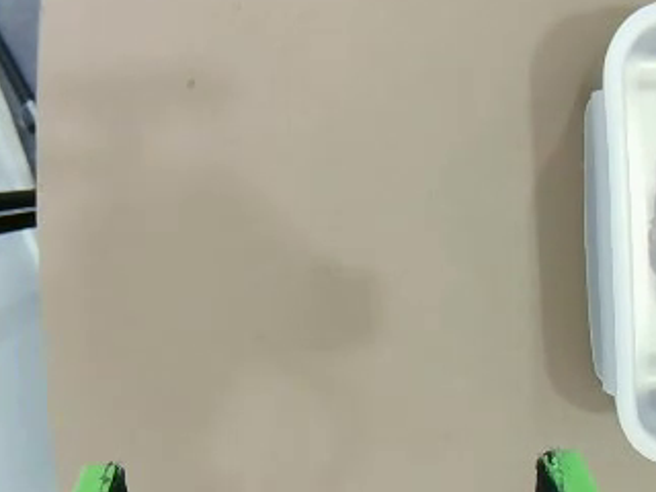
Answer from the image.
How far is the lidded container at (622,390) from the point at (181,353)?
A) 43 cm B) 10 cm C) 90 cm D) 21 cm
D)
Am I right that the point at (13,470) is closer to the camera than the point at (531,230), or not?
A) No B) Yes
A)
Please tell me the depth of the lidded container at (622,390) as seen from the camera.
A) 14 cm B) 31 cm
B)
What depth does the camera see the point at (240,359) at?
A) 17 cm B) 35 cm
B)
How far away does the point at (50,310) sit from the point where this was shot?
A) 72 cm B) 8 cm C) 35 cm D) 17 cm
C)
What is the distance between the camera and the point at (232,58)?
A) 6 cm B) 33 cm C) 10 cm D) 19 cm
B)
